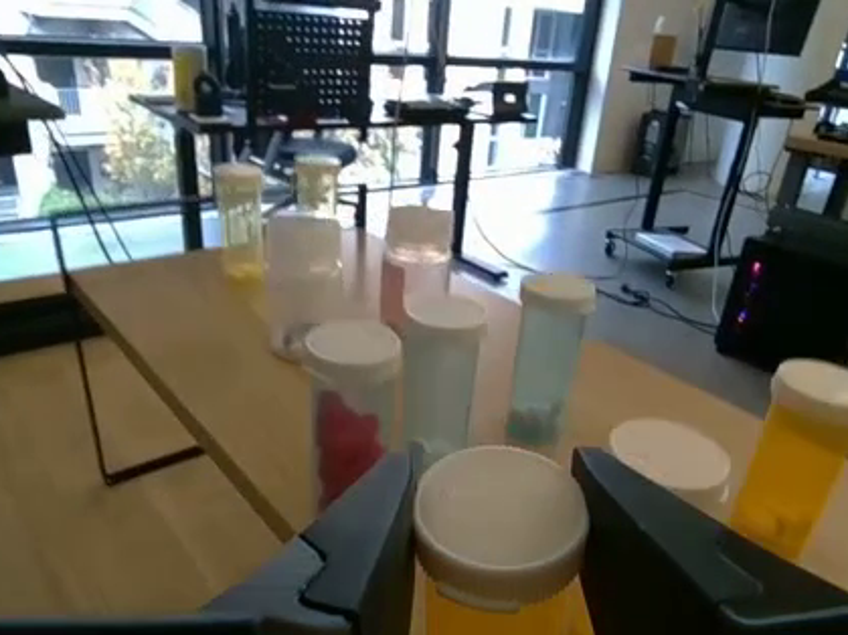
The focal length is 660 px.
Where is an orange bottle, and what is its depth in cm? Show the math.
Pixel: (488, 609)
Edges: (430, 586), (567, 586)
Size in the image = 567 − 430 = 137 px
Physical size ≈ 1.9 cm
Distance = focal length × physical size ÷ size in the image = 660 × 1.9 ÷ 137 = 9.2 cm
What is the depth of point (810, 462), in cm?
18.2
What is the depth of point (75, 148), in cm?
330.0
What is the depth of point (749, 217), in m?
3.612
